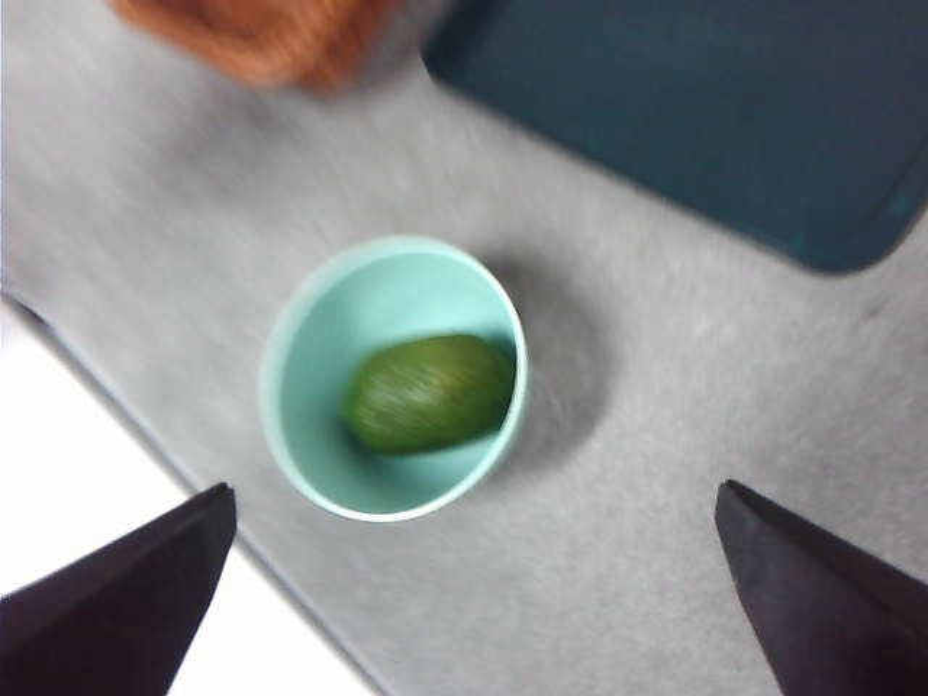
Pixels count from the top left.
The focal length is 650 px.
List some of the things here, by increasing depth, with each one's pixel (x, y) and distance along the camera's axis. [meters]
- green avocado: [438, 392]; 0.273 m
- dark green tray: [799, 126]; 0.292 m
- mint green bowl: [373, 295]; 0.307 m

